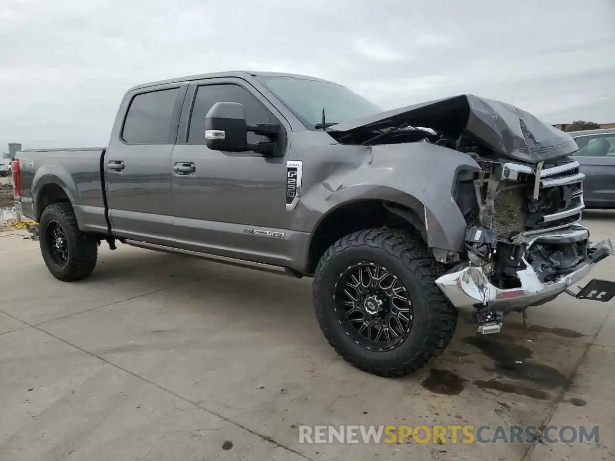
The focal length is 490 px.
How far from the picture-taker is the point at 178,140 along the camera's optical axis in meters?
4.06

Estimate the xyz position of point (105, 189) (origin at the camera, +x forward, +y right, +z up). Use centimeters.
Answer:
(465, -192, 39)

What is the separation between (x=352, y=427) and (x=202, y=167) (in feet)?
7.28

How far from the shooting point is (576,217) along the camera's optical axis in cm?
319

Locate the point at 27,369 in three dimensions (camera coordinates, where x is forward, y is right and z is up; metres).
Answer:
(3.17, -1.81, -0.90)

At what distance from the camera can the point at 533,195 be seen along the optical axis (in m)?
2.94

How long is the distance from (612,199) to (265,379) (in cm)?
776

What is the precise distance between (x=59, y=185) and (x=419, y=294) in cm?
403

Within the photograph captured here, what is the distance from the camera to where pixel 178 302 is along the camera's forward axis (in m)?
4.56

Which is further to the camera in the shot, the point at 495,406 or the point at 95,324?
the point at 95,324

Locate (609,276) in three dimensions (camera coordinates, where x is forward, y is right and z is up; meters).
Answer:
(4.96, 3.07, -0.47)

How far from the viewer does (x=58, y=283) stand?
17.2 feet

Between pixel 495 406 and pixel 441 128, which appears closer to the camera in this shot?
pixel 495 406

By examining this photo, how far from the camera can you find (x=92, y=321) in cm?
405

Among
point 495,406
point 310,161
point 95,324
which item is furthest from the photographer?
point 95,324

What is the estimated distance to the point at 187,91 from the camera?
412 cm

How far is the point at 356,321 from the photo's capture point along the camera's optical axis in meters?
3.05

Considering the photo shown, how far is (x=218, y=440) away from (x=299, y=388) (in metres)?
0.63

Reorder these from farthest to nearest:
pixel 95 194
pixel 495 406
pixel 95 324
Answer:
pixel 95 194
pixel 95 324
pixel 495 406

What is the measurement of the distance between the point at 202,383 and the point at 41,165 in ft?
11.7

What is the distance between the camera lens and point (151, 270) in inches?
230

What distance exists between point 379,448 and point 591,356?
1.80 m

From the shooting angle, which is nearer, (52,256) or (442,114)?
(442,114)
